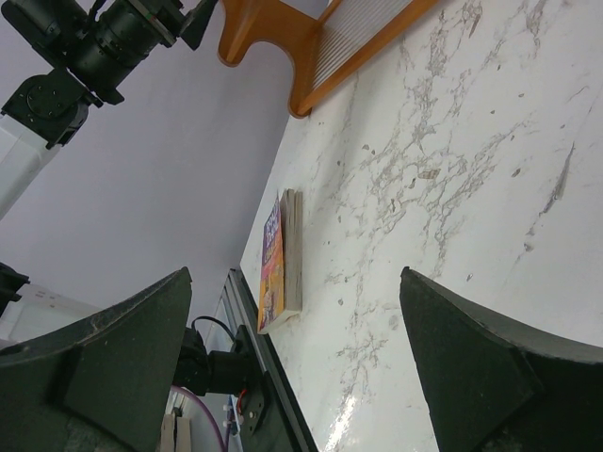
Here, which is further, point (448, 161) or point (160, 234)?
point (160, 234)

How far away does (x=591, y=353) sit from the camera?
6.6 centimetres

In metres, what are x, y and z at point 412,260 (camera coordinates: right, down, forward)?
(0.098, 0.029, 0.321)

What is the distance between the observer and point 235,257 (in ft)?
2.80

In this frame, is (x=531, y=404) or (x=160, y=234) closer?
(x=531, y=404)

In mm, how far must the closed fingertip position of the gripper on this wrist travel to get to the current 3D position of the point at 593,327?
161

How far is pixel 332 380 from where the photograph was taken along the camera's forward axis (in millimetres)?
388

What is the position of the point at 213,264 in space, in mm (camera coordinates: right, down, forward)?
(-197, 85, 844)

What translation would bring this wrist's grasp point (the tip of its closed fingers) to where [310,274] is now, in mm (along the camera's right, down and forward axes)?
(16, 43, 344)

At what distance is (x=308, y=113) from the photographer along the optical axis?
0.64 metres

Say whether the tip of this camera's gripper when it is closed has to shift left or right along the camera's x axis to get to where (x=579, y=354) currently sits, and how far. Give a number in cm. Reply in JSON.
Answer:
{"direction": "right", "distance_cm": 5.1}

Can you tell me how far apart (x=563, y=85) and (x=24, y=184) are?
532 mm

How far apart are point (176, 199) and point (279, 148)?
0.788 ft

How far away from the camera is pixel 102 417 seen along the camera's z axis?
3.23 inches

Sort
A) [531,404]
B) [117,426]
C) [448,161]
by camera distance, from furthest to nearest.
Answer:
[448,161] → [117,426] → [531,404]

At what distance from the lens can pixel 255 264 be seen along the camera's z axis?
2.328ft

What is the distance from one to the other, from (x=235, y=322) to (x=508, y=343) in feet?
2.29

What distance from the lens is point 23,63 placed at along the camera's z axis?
61.6cm

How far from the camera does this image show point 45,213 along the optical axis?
706 mm

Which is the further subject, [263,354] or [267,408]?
[263,354]

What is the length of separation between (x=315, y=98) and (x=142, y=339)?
53.2 cm

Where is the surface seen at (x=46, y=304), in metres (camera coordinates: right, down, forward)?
(-0.319, 0.098, 0.459)

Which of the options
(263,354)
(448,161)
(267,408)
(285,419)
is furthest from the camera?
(263,354)

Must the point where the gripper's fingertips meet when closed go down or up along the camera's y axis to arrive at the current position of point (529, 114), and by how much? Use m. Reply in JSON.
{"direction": "up", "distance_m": 0.098}

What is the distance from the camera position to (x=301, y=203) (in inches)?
22.80

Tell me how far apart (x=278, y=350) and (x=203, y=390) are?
12.6 centimetres

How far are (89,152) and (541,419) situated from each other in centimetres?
78.9
